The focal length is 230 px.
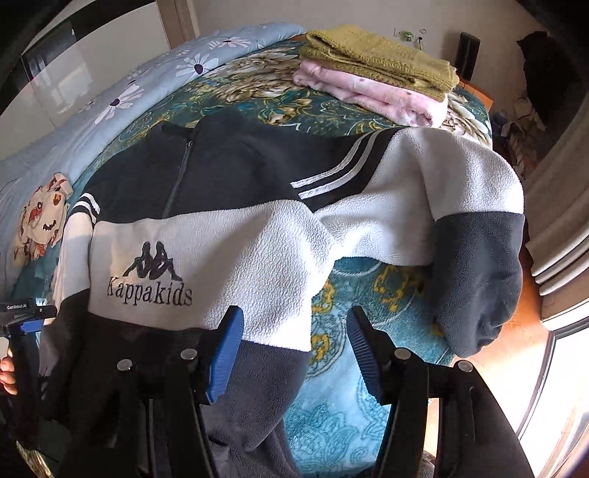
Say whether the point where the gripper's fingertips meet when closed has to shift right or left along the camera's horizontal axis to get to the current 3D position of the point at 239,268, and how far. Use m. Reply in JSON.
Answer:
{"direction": "left", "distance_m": 0.042}

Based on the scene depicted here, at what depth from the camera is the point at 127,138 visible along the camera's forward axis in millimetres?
375

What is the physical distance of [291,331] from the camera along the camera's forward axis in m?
0.149

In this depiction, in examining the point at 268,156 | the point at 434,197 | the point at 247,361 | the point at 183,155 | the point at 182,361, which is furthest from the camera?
the point at 183,155

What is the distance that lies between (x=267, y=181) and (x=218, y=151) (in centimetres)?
10.1

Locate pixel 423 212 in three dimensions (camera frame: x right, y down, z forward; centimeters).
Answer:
(11.8, -3.6, 17.8)

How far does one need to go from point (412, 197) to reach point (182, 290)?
231mm

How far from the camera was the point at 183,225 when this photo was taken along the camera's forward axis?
8.74 inches

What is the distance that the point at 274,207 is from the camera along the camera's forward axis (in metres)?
0.202

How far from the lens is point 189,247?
0.694ft

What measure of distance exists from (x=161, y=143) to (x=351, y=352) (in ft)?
1.177

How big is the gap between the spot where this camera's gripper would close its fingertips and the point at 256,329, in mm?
35

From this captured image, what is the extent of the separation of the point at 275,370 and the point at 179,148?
0.319 m

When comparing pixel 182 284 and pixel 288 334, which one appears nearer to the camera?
pixel 288 334

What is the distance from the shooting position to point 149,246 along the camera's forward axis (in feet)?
0.718

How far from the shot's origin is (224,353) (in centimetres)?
8.4

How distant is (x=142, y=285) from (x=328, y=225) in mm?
200

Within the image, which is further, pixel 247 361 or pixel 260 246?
pixel 260 246

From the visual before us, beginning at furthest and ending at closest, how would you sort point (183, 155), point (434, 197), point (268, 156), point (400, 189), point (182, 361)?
1. point (183, 155)
2. point (268, 156)
3. point (400, 189)
4. point (434, 197)
5. point (182, 361)

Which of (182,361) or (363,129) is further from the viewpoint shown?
(363,129)

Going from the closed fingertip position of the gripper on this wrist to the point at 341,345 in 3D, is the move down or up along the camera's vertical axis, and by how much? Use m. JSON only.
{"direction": "down", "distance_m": 0.042}

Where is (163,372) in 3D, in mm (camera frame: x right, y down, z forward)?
(-50, 46, 67)

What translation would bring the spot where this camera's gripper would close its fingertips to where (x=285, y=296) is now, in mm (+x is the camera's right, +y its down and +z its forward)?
(-7, -6, 29)

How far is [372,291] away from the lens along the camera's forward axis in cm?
19.5

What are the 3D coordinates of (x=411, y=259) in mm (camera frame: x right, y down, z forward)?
(109, 6, 188)

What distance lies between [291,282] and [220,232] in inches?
3.79

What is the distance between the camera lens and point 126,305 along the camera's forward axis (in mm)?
189
